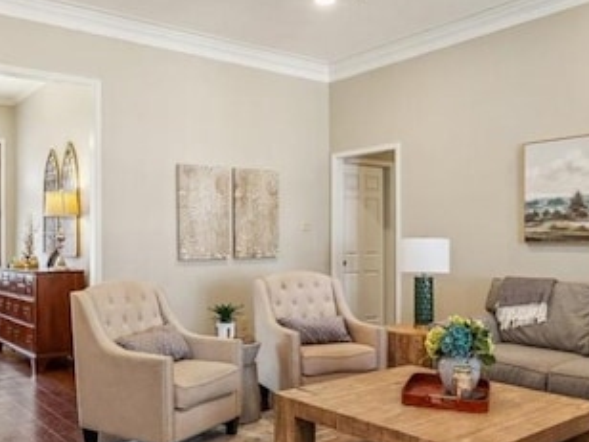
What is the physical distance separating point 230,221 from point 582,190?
289cm

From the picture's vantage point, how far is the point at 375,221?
6.92m

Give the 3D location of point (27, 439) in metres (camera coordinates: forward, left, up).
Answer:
(3.52, 1.63, -1.33)

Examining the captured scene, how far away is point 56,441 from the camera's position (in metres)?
3.50

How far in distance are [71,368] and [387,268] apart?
3574 mm

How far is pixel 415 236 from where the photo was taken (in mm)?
5540

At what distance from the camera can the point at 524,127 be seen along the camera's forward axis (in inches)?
189

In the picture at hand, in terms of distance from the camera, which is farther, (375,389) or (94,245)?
(94,245)

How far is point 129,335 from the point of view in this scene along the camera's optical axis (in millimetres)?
3572

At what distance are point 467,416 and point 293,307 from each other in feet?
6.85

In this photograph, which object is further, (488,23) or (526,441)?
(488,23)

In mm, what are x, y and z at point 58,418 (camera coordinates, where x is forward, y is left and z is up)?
(3957, 1615, -1343)

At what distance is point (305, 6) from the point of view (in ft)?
15.6

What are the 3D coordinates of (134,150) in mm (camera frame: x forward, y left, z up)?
(5025, 1368, 601)

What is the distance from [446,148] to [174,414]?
11.0 ft

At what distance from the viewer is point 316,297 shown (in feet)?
15.7

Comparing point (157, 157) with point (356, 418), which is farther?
point (157, 157)

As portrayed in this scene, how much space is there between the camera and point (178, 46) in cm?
532

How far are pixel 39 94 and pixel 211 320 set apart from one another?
367cm

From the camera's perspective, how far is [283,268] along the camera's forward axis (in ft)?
19.8

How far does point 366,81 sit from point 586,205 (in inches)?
97.6

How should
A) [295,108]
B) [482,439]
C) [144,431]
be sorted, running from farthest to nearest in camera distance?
[295,108] → [144,431] → [482,439]

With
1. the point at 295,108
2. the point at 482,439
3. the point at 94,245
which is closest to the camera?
the point at 482,439
